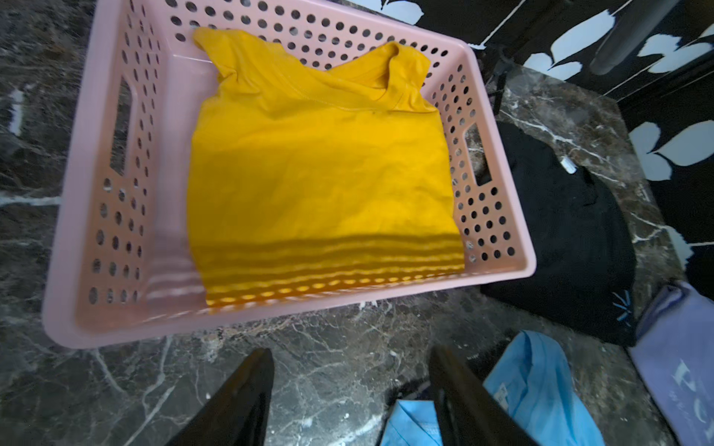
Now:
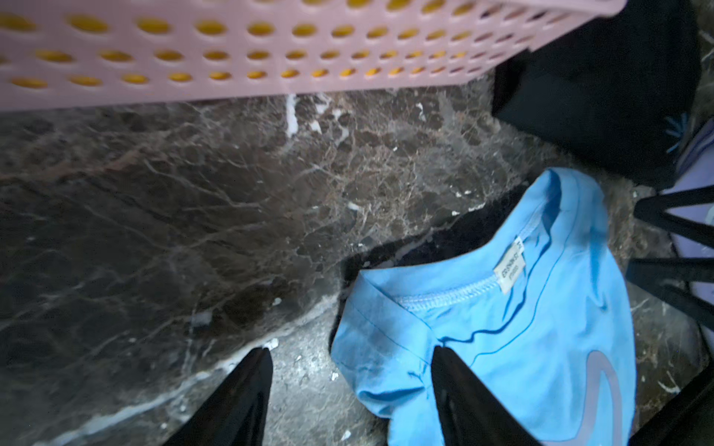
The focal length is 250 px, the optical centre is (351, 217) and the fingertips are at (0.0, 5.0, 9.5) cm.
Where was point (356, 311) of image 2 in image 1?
[394, 429]
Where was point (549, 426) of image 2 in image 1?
out of view
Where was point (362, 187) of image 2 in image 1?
[398, 340]
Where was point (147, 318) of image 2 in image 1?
[281, 419]
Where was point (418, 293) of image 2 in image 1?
[433, 422]
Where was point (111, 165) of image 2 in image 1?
[278, 327]
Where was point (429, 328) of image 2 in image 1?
out of view
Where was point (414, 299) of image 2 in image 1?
[431, 425]
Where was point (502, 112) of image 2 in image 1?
[488, 289]
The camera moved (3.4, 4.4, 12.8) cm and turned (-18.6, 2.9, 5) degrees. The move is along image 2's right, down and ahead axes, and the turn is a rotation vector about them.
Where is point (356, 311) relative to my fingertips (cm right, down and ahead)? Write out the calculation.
Match in image 1: (394, 429)
Lens distortion: small
Corrected for the turn = (394, 429) rotated by (18.6, -2.9, -5) degrees = (386, 313)
Disparity in x = 386 - 356 = 30 px
Pixels from centre = 386 - 351 = 35 px
Depth = (focal length * move right - pixels from centre * move ahead) / disparity = (250 * 3.4 - 35 * 12.8) / 30 = (850 - 448) / 30 = 402 / 30 = 13.4 cm
Right of the camera ~ 0.3 cm
Down from the camera ~ 4.7 cm
Offset = (right, down, depth) - fingertips = (0.3, 4.7, 13.4) - (0.0, 5.0, 9.5) = (0.3, -0.3, 3.9) cm
Between the fingers? no
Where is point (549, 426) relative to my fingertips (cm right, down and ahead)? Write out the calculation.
Match in image 1: out of view, so can't triangulate
Depth ~ 17.6 cm
Right of the camera ~ 14.0 cm
Down from the camera ~ 13.9 cm
Offset = (right, down, depth) - fingertips = (14.0, 13.9, 17.6) - (0.0, 5.0, 9.5) = (14.0, 8.9, 8.1) cm
Between the fingers? no
